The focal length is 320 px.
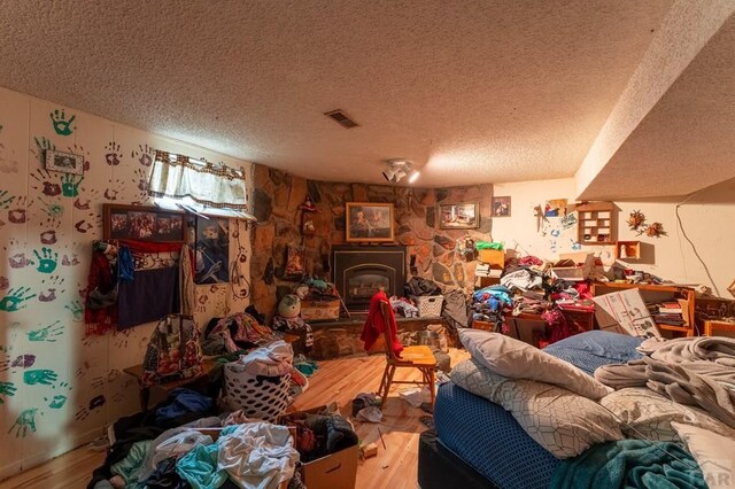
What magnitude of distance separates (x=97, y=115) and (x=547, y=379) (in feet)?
9.85

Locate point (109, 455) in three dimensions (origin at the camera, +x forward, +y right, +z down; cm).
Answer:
(163, -130, 107)

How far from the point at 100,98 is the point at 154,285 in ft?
4.29

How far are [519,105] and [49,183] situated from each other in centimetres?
285

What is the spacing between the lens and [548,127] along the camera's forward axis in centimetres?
220

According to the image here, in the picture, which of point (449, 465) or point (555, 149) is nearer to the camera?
point (449, 465)

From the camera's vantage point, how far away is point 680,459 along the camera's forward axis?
3.07 feet

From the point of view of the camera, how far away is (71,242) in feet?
6.79

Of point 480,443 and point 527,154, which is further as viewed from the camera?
point 527,154

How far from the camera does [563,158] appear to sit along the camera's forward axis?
2986 mm

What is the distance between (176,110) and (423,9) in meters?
1.69

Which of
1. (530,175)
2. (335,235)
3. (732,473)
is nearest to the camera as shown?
(732,473)

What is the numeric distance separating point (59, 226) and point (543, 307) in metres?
4.11

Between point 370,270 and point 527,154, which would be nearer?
point 527,154

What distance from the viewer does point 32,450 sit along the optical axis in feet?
6.25

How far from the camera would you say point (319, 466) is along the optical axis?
156 cm

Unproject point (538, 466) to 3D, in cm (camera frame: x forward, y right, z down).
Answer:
(109, 58, 75)

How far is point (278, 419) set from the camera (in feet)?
6.24

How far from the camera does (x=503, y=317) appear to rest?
3533 millimetres

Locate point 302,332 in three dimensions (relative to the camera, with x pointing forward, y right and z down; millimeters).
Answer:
(3551, -714, 967)

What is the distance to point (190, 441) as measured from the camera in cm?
154

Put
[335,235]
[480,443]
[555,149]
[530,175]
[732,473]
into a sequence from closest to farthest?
[732,473], [480,443], [555,149], [530,175], [335,235]

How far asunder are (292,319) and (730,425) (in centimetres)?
322
